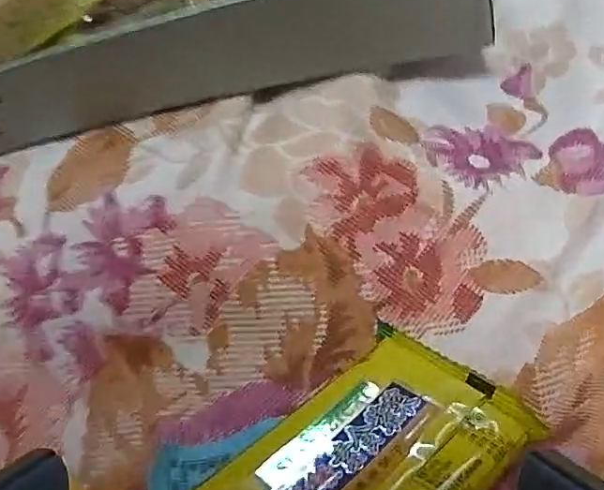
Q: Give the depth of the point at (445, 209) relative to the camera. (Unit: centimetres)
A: About 20 centimetres
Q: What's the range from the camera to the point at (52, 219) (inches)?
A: About 9 inches
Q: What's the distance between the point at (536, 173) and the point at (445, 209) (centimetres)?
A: About 3 centimetres
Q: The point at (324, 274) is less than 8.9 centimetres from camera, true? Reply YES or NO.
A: NO
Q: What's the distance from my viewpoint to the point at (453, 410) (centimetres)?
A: About 17 centimetres
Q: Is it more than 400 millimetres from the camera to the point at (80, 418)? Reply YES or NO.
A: NO
